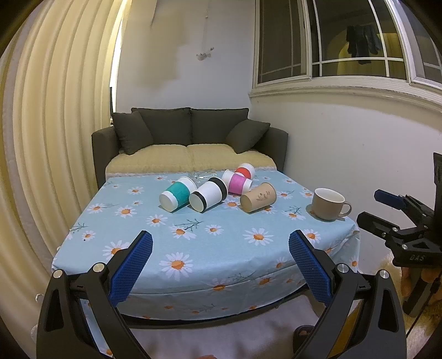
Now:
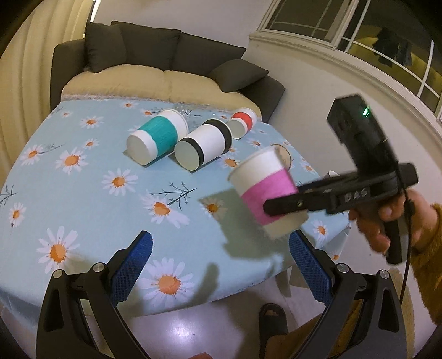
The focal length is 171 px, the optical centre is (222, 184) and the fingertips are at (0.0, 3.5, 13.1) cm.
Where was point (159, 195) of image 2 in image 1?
[179, 225]
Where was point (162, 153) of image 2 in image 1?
[182, 204]
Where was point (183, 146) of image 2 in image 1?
[193, 197]
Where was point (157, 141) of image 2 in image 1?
[176, 196]
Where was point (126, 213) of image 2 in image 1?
[160, 234]
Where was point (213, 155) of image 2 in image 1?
[214, 201]
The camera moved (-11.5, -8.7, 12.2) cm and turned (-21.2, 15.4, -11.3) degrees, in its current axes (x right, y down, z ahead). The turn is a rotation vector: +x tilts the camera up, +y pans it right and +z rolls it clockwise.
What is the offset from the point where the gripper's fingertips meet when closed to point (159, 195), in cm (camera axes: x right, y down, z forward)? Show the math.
In image 1: (179, 225)
Lens distortion: small
Corrected for the turn = (179, 225) rotated by (21.2, -15.4, 11.3) degrees = (124, 147)
Parallax in y = 147 - 195 = -48 px
Pixels from centre = 147 - 184 = -37 px
Depth = (focal length * move down - pixels from centre * move ahead) / parallax = (171 * (-8.7) - (-37) * 12.2) / (-48) = (-1487.7 - (-451.4)) / (-48) = -1036.3 / (-48) = 21.6 cm
Right of the camera ≈ -8.3 cm
Down from the camera ≈ 1.5 cm
From the fingertips = (right, down, depth) - fingertips = (-8.3, 1.5, 21.6) - (0.0, 3.5, 13.1) = (-8.3, -2.0, 8.5) cm
If I closed now, would that point be between the fingertips? no
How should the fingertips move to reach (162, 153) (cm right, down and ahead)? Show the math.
In image 1: (182, 204)
Lens distortion: small
Corrected for the turn = (182, 204) rotated by (21.2, -15.4, 11.3) degrees = (129, 124)
Parallax in x = 129 - 162 = -33 px
Pixels from centre = 129 - 222 = -93 px
Depth = (focal length * move right - pixels from centre * move ahead) / parallax = (171 * (-11.5) - (-93) * 12.2) / (-33) = (-1966.5 - (-1134.6)) / (-33) = -831.9 / (-33) = 25.2 cm
Right of the camera ≈ -9.4 cm
Down from the camera ≈ -4.9 cm
From the fingertips = (right, down, depth) - fingertips = (-9.4, -4.9, 25.2) - (0.0, 3.5, 13.1) = (-9.4, -8.4, 12.1) cm
If I closed now, would that point be between the fingertips? no
